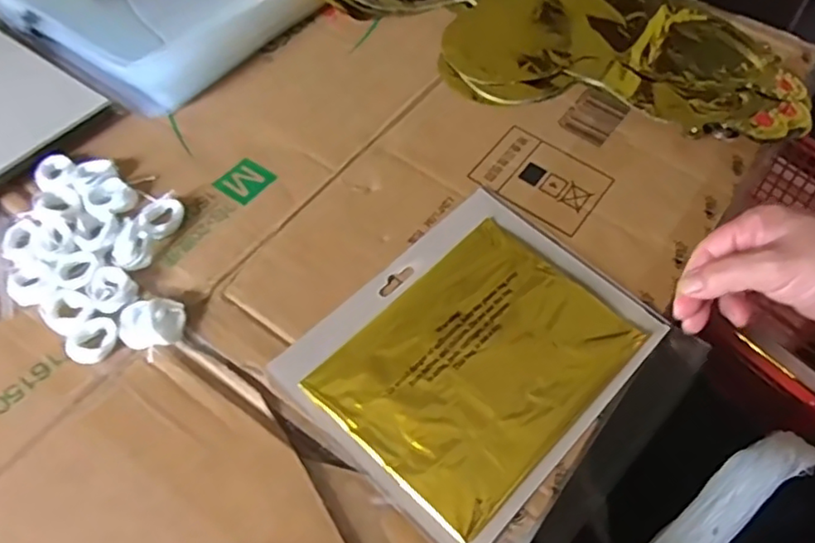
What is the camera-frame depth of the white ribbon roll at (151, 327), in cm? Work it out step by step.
Edges: (118, 323), (185, 323)
Actual size across the view ≈ 4.1 cm
Apparent size = 185 − 118 = 67 px
Focal length ≈ 620 px
Depth = focal length × actual size / apparent size = 620 × 4.1 / 67 = 37.9 cm
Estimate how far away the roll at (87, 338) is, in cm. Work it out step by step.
Edges: (65, 341), (117, 341)
Actual size across the view ≈ 3.1 cm
Apparent size = 117 − 65 = 52 px
Depth = focal length × actual size / apparent size = 620 × 3.1 / 52 = 37.0 cm
